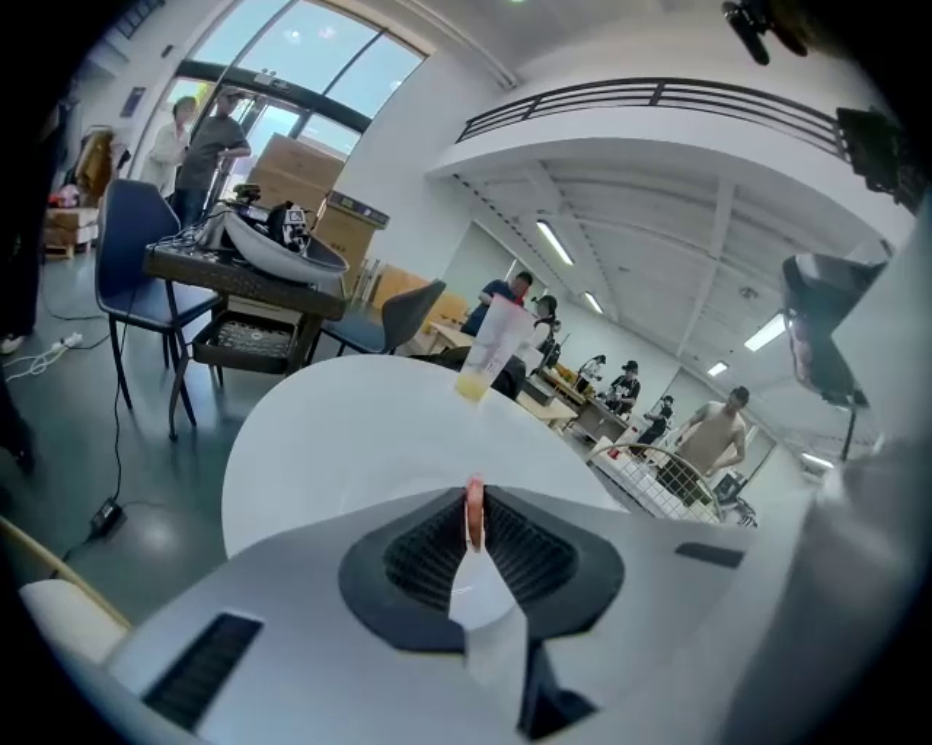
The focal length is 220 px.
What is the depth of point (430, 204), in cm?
303.7
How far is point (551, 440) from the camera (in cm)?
40.4
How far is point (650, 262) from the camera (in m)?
2.237
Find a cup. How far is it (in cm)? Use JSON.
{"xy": [506, 326], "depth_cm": 32.0}
